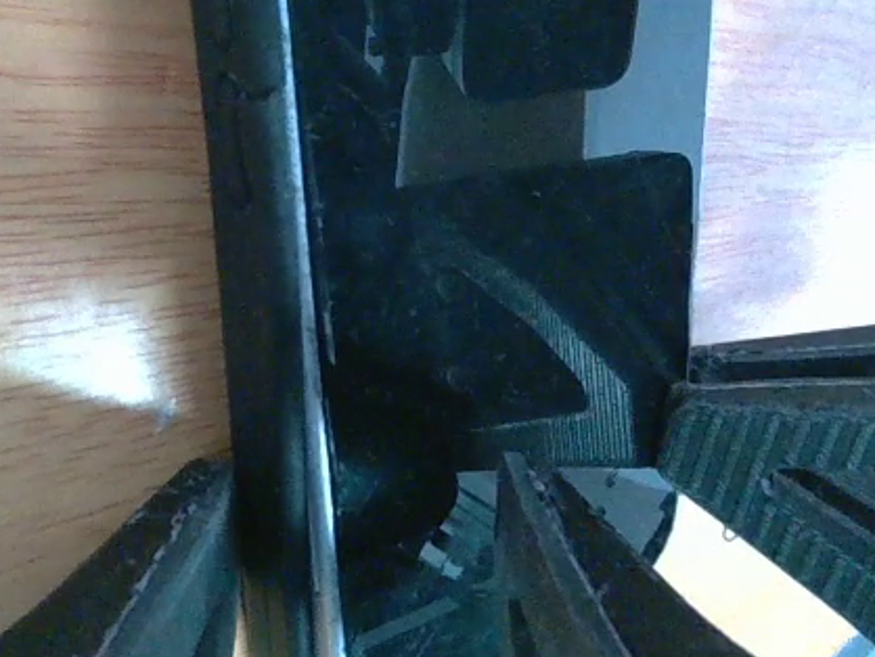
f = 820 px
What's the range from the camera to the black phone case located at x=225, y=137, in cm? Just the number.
8
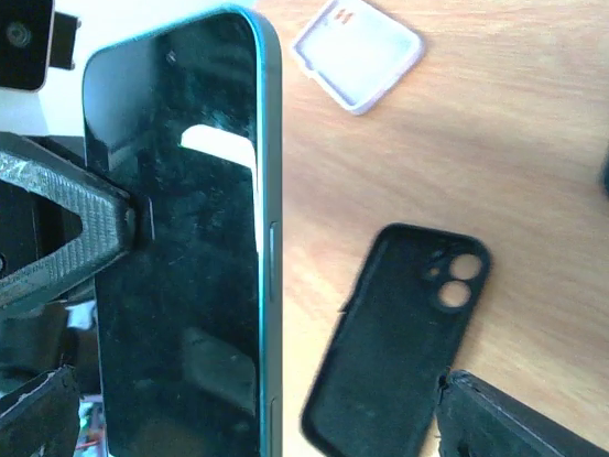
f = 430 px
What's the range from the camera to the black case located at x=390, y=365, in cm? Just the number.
26
